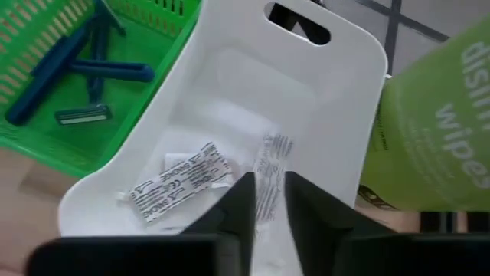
Figure out the distance from the fingertips to the green basket at x=46, y=122. (in m) Leave out the unit.
0.182
quick check: the white bin at x=229, y=115 left or right of the tool tip
left
Point the gripper at the white bandage sachet at x=269, y=180: going by the camera picture, up or down?
down
